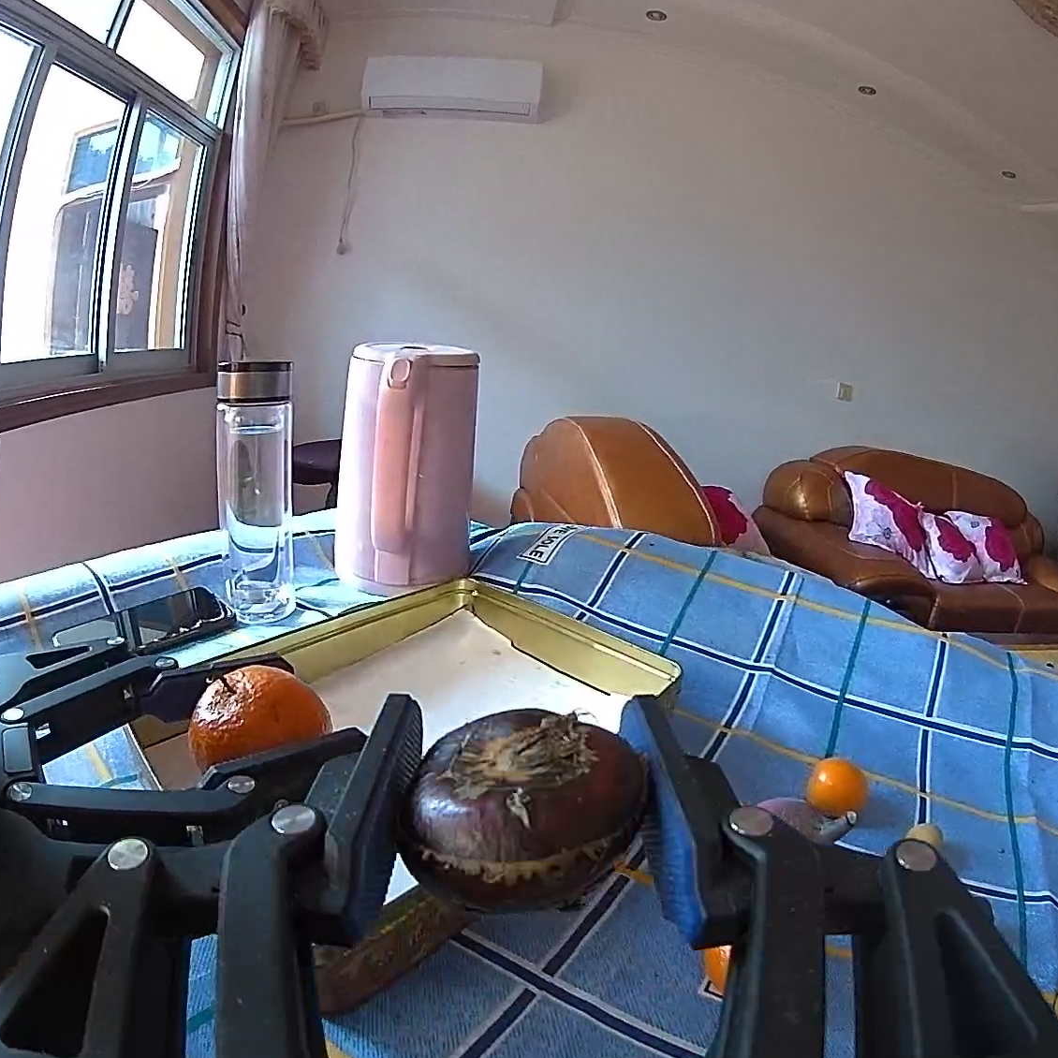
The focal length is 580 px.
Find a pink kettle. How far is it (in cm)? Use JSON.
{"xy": [414, 396], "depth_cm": 42.7}
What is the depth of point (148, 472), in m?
1.571
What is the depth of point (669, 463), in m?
1.450
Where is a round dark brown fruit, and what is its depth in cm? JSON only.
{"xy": [522, 806], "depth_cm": 7.8}
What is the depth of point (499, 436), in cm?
255.7
